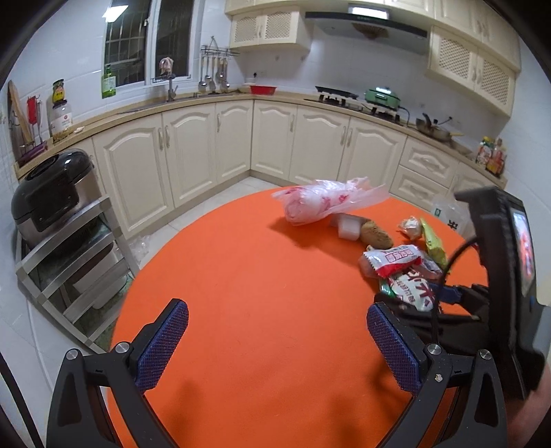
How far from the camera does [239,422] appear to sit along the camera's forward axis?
0.448 ft

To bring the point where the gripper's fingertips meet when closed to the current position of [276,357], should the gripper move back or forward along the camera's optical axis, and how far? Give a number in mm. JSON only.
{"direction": "forward", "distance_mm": 57}

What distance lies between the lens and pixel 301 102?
54.17 inches

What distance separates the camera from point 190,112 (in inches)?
43.64

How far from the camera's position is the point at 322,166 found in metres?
1.59

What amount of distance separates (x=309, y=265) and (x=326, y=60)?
205.1cm

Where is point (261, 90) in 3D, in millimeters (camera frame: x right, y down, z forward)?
(-136, -1303, 1583)

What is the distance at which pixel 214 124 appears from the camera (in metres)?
1.32

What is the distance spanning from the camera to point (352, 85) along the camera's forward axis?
147.2 centimetres

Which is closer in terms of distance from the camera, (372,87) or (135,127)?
(135,127)

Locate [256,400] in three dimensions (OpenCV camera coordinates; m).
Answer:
(-0.018, 0.139, 0.153)

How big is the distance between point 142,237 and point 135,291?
120.4cm

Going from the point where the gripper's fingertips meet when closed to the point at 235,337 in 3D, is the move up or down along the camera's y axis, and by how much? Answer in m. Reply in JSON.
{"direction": "down", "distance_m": 0.061}

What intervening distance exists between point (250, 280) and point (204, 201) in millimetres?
1483

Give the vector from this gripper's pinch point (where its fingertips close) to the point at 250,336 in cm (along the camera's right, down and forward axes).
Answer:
(-2.6, 5.9, 7.1)

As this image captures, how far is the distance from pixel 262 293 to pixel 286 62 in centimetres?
225.5

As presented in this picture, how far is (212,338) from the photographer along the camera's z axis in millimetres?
194

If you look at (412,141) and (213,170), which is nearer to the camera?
(412,141)

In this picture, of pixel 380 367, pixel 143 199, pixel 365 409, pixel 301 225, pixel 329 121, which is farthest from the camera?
pixel 329 121

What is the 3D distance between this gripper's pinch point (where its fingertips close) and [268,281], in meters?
0.13

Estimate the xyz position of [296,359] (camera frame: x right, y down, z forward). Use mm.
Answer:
(18, 113, 187)

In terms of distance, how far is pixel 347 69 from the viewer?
1399 millimetres

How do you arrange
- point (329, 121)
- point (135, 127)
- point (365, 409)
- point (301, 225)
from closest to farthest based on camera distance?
point (365, 409)
point (301, 225)
point (135, 127)
point (329, 121)

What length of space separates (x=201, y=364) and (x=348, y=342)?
14.8 cm

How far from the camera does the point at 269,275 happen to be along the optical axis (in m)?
0.26

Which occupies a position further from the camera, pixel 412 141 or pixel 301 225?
pixel 412 141

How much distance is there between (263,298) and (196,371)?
0.11 meters
